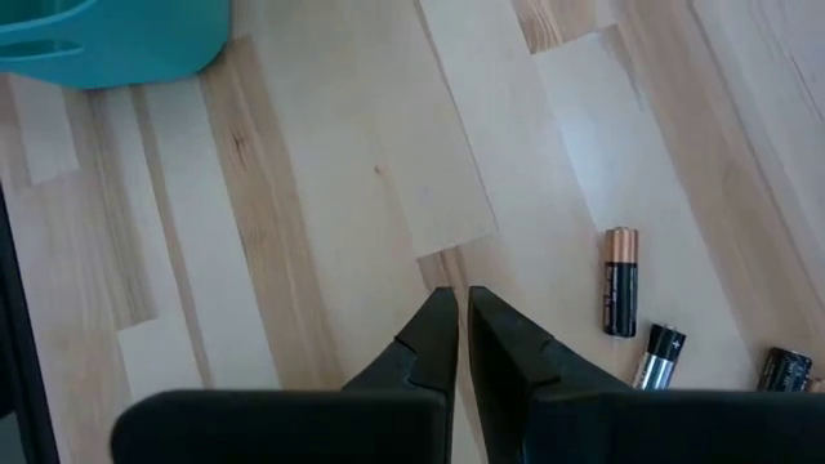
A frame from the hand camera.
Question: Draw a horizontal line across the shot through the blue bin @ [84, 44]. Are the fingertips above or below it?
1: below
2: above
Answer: 1: below

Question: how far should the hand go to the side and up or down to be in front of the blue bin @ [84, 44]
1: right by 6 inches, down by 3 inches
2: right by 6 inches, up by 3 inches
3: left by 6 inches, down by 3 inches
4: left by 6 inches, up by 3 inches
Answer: 4: left by 6 inches, up by 3 inches

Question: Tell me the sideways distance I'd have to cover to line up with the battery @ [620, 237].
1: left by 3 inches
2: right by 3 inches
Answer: 2: right by 3 inches

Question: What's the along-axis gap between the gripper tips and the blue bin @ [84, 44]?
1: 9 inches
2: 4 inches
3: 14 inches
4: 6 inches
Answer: 2: 4 inches

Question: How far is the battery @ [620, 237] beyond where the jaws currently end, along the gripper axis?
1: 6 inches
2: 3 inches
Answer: 2: 3 inches

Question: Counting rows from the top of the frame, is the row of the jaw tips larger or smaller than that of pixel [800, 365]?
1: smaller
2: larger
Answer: 1: smaller

